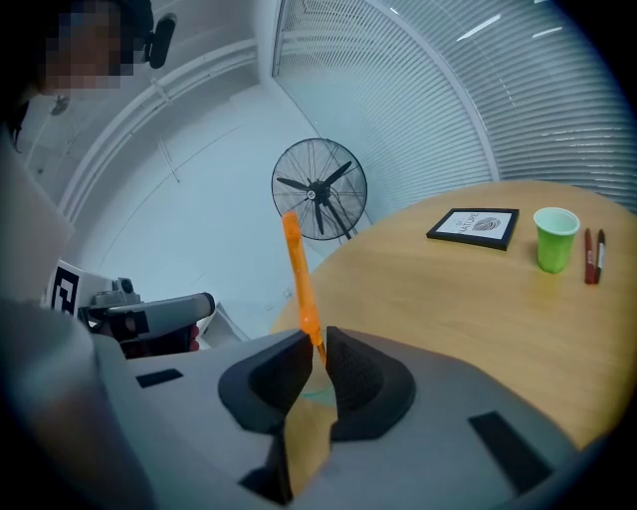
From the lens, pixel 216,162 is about 1179 mm away.
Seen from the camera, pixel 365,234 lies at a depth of 655 mm.
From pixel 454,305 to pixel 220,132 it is 2038 mm.
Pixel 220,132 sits 1129 mm from the camera.
